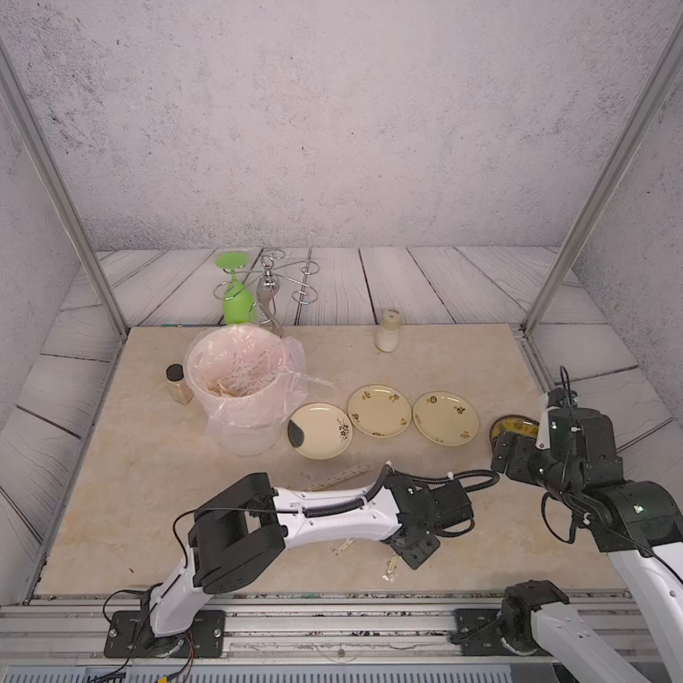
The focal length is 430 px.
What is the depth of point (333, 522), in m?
0.505
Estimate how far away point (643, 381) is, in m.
0.863
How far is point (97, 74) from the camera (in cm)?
79.3
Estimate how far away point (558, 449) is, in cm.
53.4
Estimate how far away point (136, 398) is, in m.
1.082
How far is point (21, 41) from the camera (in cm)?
75.3
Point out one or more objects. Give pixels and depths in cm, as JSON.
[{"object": "chrome cup holder stand", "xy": [270, 275], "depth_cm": 92.5}, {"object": "aluminium base rail", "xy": [291, 629], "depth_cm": 75.9}, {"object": "white shaker bottle beige cap", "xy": [389, 340], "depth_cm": 117.0}]
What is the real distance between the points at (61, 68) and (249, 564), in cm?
90.4
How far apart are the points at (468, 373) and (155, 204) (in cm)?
87.9
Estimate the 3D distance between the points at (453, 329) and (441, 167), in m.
0.474
